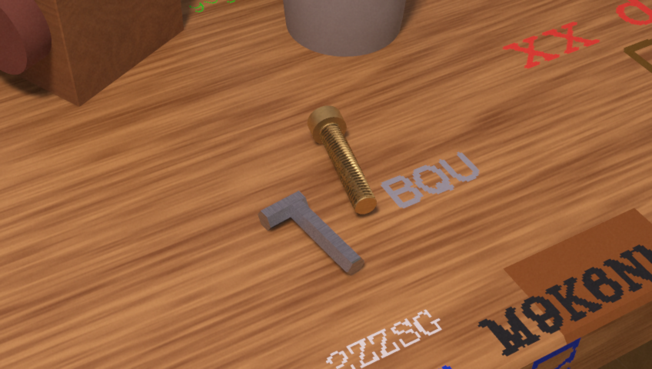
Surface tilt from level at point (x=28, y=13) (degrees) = 55 deg
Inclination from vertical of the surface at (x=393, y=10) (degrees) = 3 deg
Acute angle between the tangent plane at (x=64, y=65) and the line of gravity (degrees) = 0 deg
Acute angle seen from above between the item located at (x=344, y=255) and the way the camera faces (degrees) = 38 deg
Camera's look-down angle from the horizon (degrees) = 45 deg
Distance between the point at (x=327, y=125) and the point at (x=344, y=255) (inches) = 2 in
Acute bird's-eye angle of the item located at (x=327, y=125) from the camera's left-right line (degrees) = 72 deg
